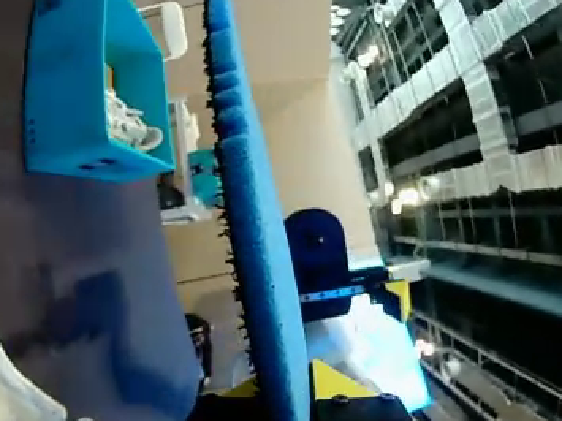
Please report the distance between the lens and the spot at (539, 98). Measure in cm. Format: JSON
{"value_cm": 375.5}

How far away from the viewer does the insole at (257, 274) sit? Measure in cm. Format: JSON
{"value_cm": 6.0}

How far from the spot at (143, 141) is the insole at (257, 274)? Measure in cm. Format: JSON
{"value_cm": 65.1}

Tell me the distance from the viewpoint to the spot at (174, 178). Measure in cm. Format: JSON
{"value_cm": 210.3}

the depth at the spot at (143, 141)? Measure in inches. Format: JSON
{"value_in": 24.8}

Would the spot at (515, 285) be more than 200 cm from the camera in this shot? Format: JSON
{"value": true}

